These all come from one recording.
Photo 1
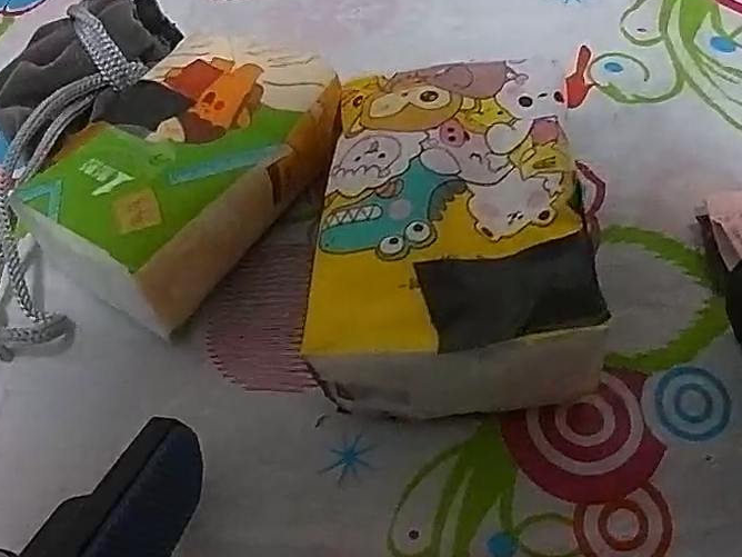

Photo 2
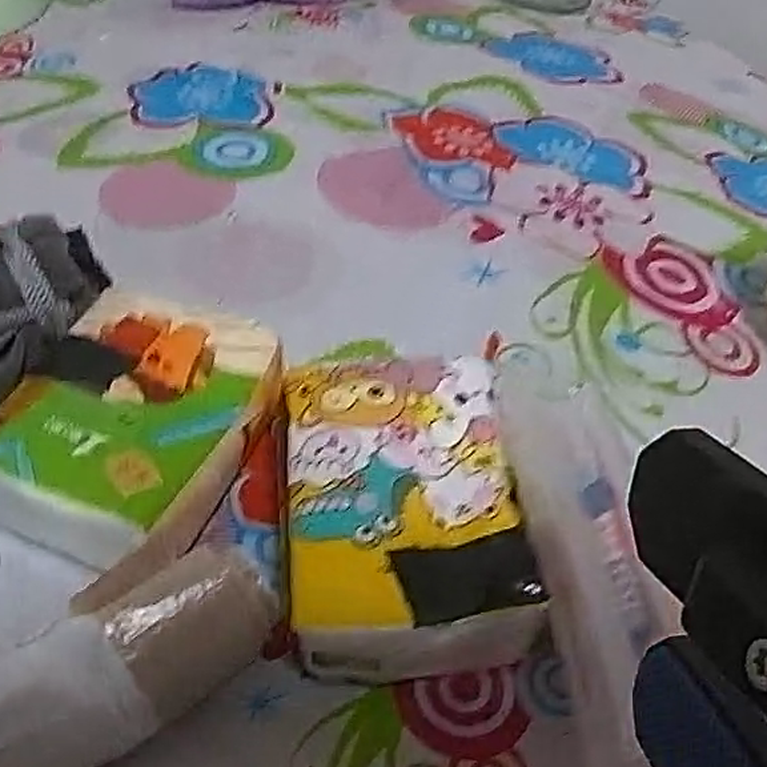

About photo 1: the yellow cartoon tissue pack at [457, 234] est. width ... 4.9 centimeters
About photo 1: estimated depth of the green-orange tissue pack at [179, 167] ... 14.2 centimeters
